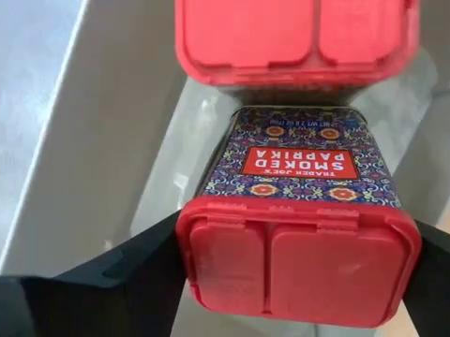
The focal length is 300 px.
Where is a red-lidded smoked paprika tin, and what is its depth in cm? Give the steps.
Position in the image: (299, 238)
Edges: (191, 200), (413, 223)
Apparent size = sqrt((413 - 191)^2 + (223 - 200)^2) = 223 px
Physical size ≈ 5.8 cm
Depth = focal length * physical size / apparent size = 300 * 5.8 / 223 = 7.8 cm
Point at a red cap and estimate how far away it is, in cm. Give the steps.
Position in the image: (307, 261)
Edges: (181, 246), (411, 271)
Apparent size = sqrt((411 - 181)^2 + (271 - 246)^2) = 231 px
Physical size ≈ 6.3 cm
Depth = focal length * physical size / apparent size = 300 * 6.3 / 231 = 8.2 cm
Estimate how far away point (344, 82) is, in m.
0.086
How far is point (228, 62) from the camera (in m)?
0.084
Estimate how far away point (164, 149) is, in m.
0.173
